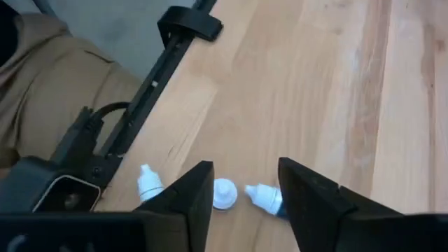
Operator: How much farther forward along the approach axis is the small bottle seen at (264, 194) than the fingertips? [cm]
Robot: 2.7 centimeters
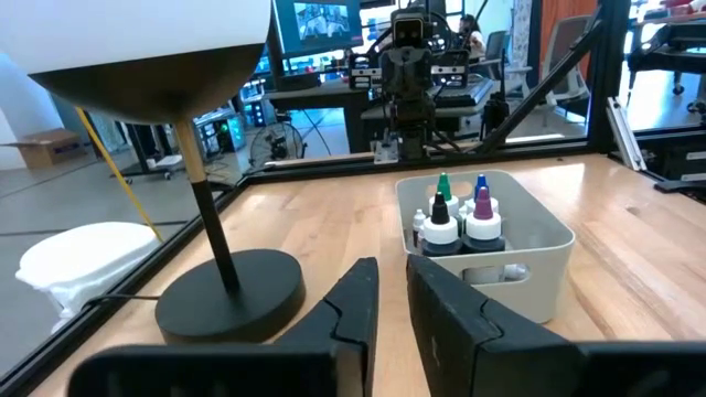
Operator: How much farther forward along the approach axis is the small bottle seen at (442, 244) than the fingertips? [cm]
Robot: 16.4 centimeters
